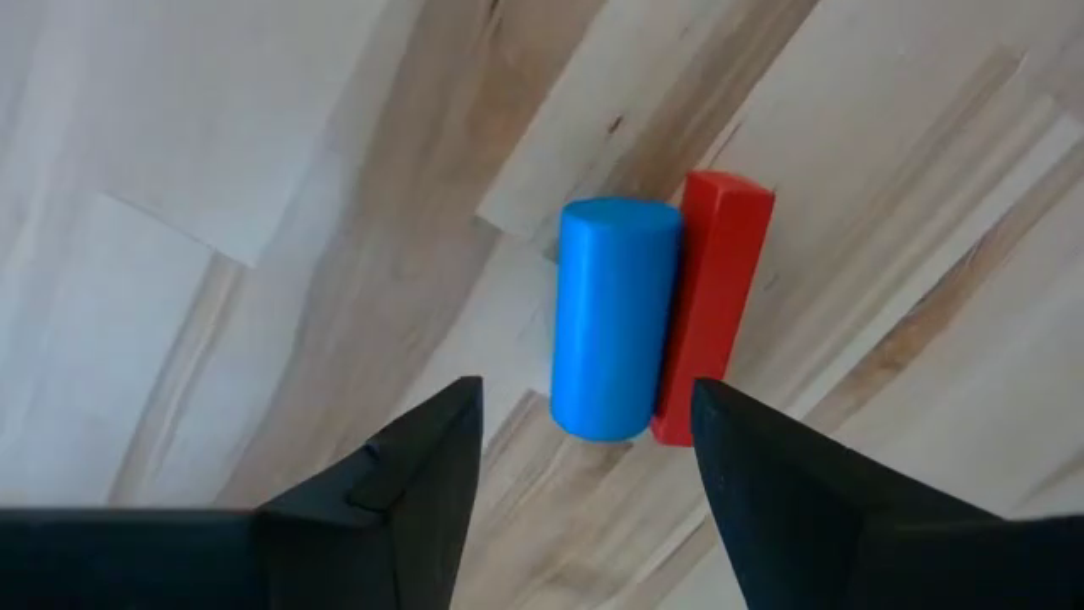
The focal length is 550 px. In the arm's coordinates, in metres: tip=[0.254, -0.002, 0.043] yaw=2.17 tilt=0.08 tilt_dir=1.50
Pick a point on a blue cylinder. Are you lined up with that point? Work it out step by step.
Blue cylinder: at (619, 244)
Spot straight below the gripper: (576, 329)
Error right in the image ~ 0.009 m
Error up in the image ~ 0.023 m
Image right, in the arm's axes = (cos(yaw), sin(yaw)) = (cos(2.17), sin(2.17)) = (-0.564, 0.826)
Image up, in the arm's axes = (-sin(yaw), cos(yaw)) = (-0.826, -0.564)
Move = error right * image right + error up * image up = 0.009 * (-0.564, 0.826) + 0.023 * (-0.826, -0.564) = (-0.024, -0.006) m
Goal = tip + move = (0.254, -0.002) + (-0.024, -0.006) = (0.230, -0.008) m
Distance to move = sqrt((-0.024)**2 + (-0.006)**2) = 0.025 m
Lined up (within 0.02 m)? 0.025 >= 0.02, so no
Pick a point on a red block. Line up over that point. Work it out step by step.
Red block: at (729, 204)
Spot straight below the gripper: (576, 329)
Error right in the image ~ 0.036 m
Error up in the image ~ 0.033 m
Image right, in the arm's axes = (cos(yaw), sin(yaw)) = (cos(2.17), sin(2.17)) = (-0.564, 0.826)
Image up, in the arm's axes = (-sin(yaw), cos(yaw)) = (-0.826, -0.564)
Move = error right * image right + error up * image up = 0.036 * (-0.564, 0.826) + 0.033 * (-0.826, -0.564) = (-0.048, 0.011) m
Goal = tip + move = (0.254, -0.002) + (-0.048, 0.011) = (0.206, 0.009) m
Distance to move = sqrt((-0.048)**2 + 0.011**2) = 0.049 m
Lined up before the move (within 0.02 m)? 0.049 >= 0.02, so no
